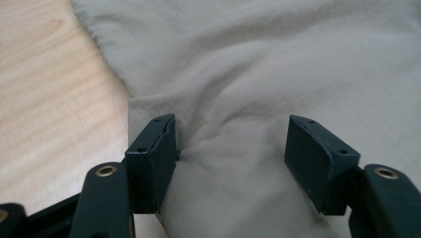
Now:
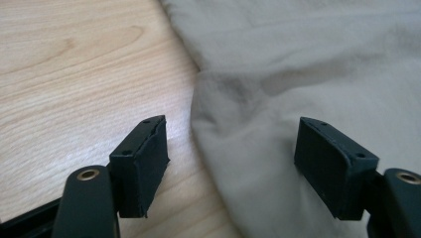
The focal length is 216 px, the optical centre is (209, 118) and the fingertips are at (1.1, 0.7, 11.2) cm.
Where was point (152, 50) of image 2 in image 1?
[67, 40]
